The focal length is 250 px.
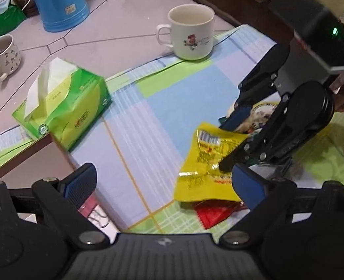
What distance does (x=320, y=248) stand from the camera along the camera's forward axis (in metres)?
0.054

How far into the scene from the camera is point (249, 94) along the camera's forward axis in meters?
0.277

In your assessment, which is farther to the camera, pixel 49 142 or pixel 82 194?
pixel 49 142

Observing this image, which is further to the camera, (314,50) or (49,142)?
(49,142)

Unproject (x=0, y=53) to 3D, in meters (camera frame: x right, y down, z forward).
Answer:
(-0.356, -0.166, 0.396)

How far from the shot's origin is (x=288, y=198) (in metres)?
0.083

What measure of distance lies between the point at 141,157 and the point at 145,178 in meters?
0.032

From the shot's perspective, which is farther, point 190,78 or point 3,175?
point 190,78

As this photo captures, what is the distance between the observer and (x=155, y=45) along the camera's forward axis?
475 mm

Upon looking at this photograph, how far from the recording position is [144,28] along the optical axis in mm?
510

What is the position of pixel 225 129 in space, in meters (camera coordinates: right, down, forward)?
(0.068, -0.012, 0.310)

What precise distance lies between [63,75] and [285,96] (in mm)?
309

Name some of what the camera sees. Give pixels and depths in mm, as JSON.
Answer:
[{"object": "red packet", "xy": [217, 215], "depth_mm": 292}, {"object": "pink binder clip", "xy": [94, 214], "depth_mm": 306}, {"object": "table", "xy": [116, 28], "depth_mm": 515}]

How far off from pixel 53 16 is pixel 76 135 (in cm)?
35.4

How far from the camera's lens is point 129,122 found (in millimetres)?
378

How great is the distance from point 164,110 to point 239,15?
1779mm

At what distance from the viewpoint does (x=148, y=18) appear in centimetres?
53.0

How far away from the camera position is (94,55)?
47.0cm
